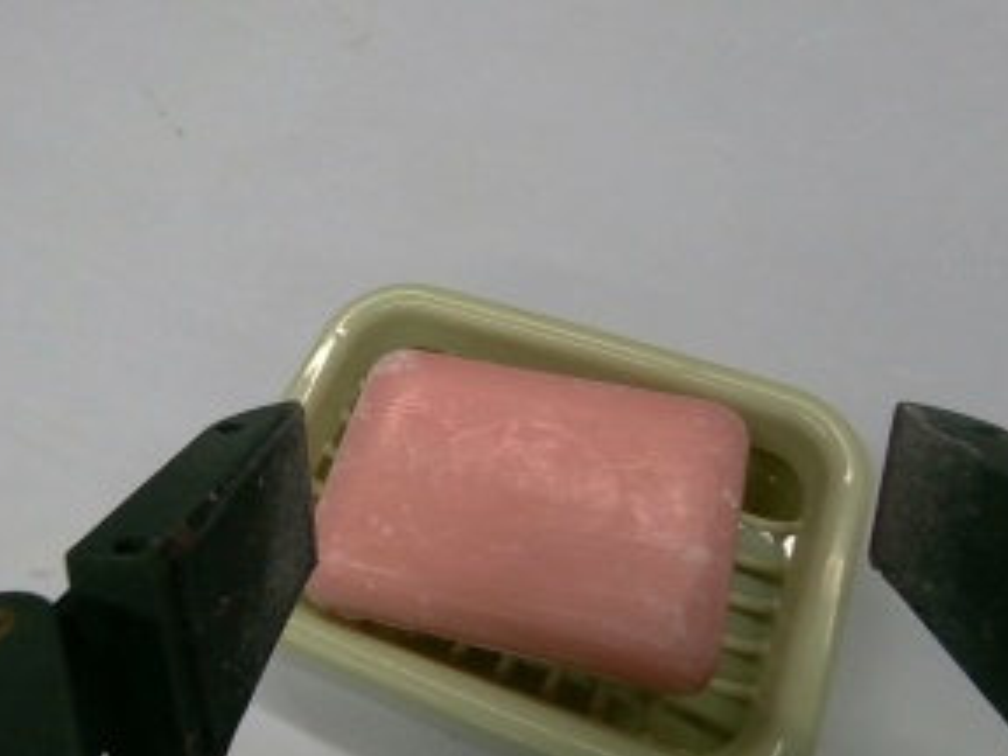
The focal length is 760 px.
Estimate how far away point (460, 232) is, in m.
0.227
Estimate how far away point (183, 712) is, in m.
0.069
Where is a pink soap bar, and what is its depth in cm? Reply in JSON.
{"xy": [537, 516], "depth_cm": 13.5}
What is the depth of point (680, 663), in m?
0.128
